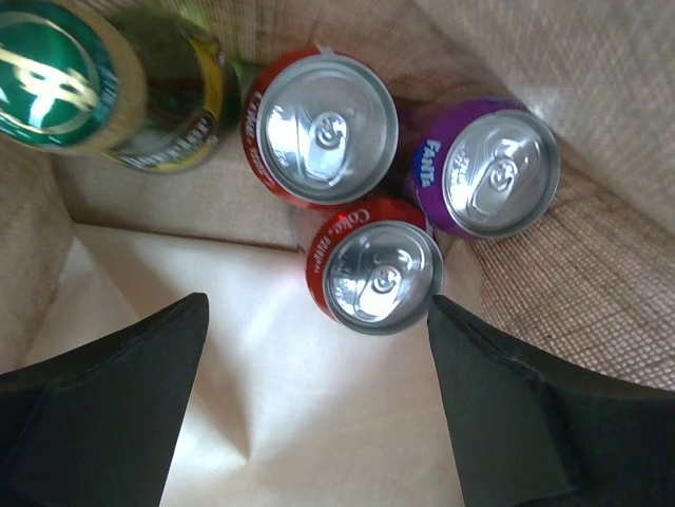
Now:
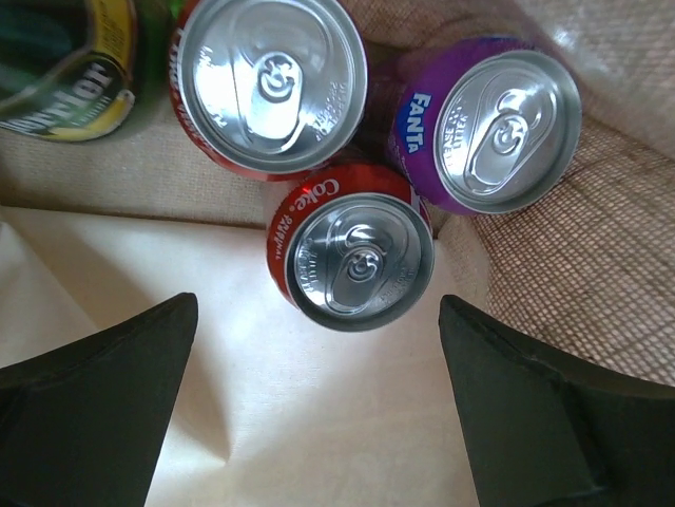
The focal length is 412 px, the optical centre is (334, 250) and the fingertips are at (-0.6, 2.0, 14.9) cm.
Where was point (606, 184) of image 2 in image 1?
[579, 217]
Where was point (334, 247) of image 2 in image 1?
[364, 264]
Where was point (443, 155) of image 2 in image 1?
[450, 190]
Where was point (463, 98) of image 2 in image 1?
[466, 145]
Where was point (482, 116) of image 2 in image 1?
[481, 160]
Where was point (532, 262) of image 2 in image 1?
[514, 271]
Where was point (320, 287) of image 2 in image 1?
[350, 298]
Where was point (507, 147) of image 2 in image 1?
[501, 185]
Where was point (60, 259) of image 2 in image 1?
[113, 270]
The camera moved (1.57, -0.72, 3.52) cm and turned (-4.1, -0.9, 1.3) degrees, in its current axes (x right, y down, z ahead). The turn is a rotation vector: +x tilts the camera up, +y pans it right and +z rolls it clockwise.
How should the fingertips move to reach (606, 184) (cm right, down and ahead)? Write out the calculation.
In image 1: (579, 217)
Lens distortion: small
Without the rotation = (579, 217) rotated by (4.1, 0.9, -1.3) degrees = (589, 181)
Disparity in x = 589 - 606 = -17 px
Pixels from centre = 589 - 334 = 255 px
Depth = (focal length × move right - pixels from centre × move ahead) / disparity = (412 × 1.57 - 255 × 3.52) / (-17) = (646.84 - 897.6) / (-17) = -250.76 / (-17) = 14.8 cm
Right of the camera = (x - centre x) × depth / focal length = (606 - 334) × 14.8 / 412 = 9.8 cm
Down from the camera = (y - centre y) × depth / focal length = (184 - 250) × 14.8 / 412 = -2.4 cm
From the fingertips = (right, down, depth) - fingertips = (9.8, -2.4, 14.8) - (-0.6, 2.0, 14.9) = (10.4, -4.4, -0.1) cm
Would closing now pinch that exact spot? no
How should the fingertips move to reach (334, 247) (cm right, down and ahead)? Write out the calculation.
In image 1: (364, 264)
Lens distortion: small
Without the rotation = (364, 264) rotated by (4.1, 0.9, -1.3) degrees = (370, 234)
Disparity in x = 370 - 334 = 36 px
Pixels from centre = 370 - 334 = 36 px
Depth = (focal length × move right - pixels from centre × move ahead) / disparity = (412 × 1.57 - 36 × 3.52) / 36 = (646.84 - 126.72) / 36 = 520.12 / 36 = 14.4 cm
Right of the camera = (x - centre x) × depth / focal length = (334 - 334) × 14.4 / 412 = 0.0 cm
Down from the camera = (y - centre y) × depth / focal length = (247 - 250) × 14.4 / 412 = -0.1 cm
From the fingertips = (right, down, depth) - fingertips = (0.0, -0.1, 14.4) - (-0.6, 2.0, 14.9) = (0.6, -2.1, -0.5) cm
Would closing now pinch that exact spot? maybe
